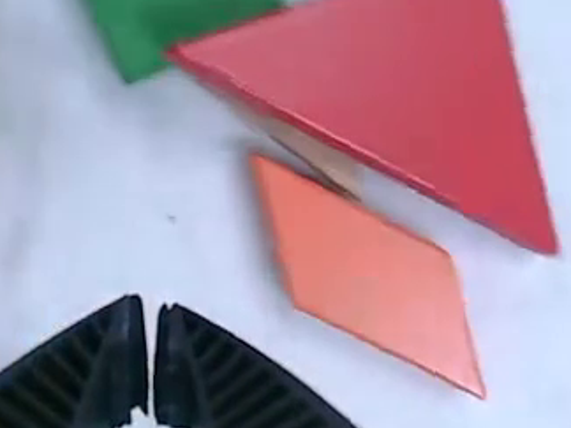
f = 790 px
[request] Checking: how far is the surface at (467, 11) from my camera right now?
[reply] 161 millimetres.
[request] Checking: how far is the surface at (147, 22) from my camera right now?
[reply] 155 millimetres.
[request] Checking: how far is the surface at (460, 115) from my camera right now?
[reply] 162 millimetres.
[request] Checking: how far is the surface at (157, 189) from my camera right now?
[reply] 168 millimetres.
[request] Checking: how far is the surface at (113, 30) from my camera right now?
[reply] 154 millimetres.
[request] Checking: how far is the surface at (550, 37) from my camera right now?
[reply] 173 millimetres.
